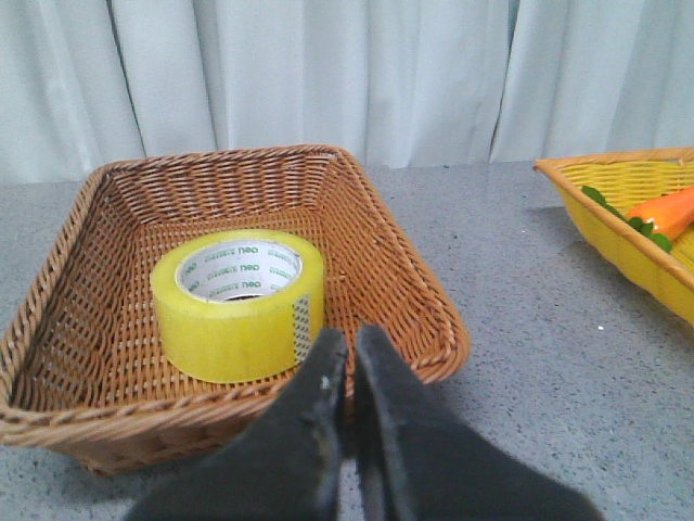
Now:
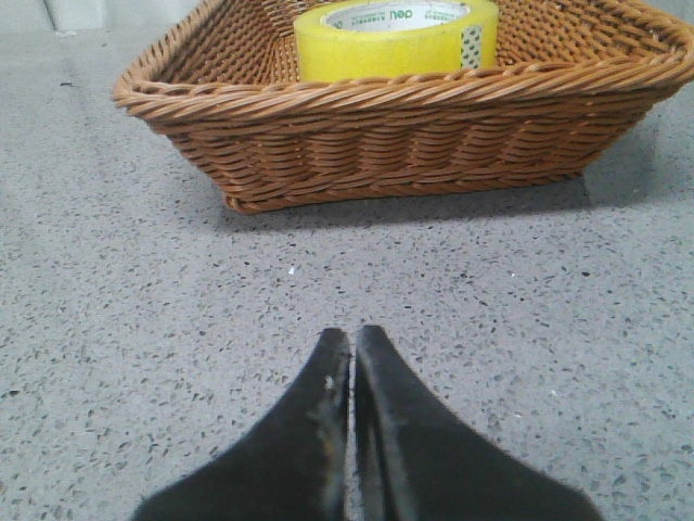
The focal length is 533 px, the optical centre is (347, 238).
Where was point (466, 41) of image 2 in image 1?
[297, 309]
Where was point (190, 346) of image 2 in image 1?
out of view
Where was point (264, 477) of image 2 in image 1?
on the gripper
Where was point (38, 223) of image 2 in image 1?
out of view
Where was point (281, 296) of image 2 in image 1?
out of view
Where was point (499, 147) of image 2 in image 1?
hidden
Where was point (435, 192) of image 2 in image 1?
hidden
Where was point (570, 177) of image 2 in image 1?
hidden
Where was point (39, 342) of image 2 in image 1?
out of view
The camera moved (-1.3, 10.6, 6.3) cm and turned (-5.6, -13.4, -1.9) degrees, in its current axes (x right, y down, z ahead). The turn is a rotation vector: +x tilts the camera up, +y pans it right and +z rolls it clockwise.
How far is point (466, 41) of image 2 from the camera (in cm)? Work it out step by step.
Same point in image 1: (297, 309)
Lens distortion: small
Without the rotation = (297, 309) rotated by (5.6, 13.4, 1.9) degrees = (421, 257)
Parallax in y = 257 - 41 = 216 px
Pixels from centre = 257 - 238 = 19 px
Depth = (focal length * move down - pixels from centre * move ahead) / parallax = (533 * 10.6 - 19 * 6.3) / 216 = (5649.8 - 119.7) / 216 = 5530.1 / 216 = 25.6 cm
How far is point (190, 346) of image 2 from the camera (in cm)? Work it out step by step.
Same point in image 1: out of view, so can't triangulate
Estimated depth ≈ 19.1 cm
